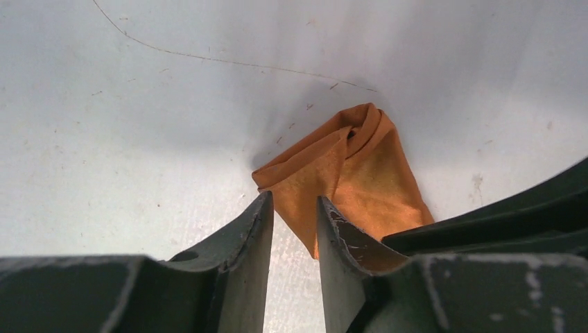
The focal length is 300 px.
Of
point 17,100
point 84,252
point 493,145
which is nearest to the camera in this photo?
point 17,100

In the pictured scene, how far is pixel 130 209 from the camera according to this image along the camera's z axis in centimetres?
17.0

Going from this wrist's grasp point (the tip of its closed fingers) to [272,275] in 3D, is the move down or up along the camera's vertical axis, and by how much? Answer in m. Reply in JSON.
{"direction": "down", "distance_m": 0.056}

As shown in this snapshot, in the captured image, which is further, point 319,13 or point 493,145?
point 493,145

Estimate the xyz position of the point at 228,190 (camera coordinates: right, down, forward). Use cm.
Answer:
(-4.1, 1.4, 18.1)

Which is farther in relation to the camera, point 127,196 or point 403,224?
point 403,224

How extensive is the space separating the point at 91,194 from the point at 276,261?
0.117 m

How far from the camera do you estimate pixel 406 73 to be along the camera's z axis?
188mm

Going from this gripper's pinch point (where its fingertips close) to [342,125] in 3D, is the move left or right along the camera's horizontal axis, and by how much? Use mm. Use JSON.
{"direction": "right", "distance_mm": 30}

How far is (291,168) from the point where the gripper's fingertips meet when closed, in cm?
2.2

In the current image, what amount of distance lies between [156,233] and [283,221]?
0.077 metres

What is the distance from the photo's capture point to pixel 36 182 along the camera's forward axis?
15.5cm

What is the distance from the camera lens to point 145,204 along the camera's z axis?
171 mm

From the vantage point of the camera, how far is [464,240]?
0.131m

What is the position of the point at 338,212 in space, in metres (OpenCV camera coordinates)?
(0.017, 0.018, 0.117)

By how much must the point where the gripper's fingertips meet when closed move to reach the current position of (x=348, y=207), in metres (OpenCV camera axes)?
(0.035, 0.007, 0.041)

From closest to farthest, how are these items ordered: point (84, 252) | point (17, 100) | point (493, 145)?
1. point (17, 100)
2. point (84, 252)
3. point (493, 145)

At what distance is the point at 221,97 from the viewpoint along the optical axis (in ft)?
0.543

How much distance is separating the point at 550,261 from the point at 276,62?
6.13 inches

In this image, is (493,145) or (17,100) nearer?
(17,100)

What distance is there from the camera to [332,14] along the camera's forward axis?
167 mm

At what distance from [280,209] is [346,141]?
54mm

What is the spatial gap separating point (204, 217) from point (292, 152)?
0.219 ft

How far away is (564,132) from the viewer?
232mm

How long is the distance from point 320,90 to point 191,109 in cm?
7.5

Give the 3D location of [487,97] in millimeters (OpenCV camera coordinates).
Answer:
(134, -49, 206)

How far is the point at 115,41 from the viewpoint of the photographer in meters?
0.147
